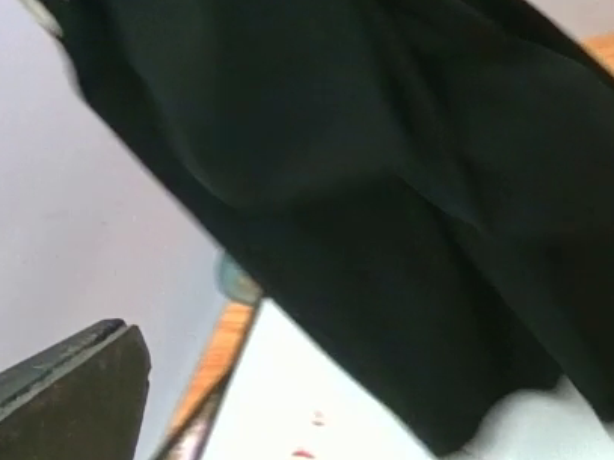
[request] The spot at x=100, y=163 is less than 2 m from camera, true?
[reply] Yes
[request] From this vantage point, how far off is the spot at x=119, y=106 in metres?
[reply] 0.435 m
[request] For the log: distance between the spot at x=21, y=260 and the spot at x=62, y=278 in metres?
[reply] 0.048 m
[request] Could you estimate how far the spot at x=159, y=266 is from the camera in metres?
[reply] 1.122 m
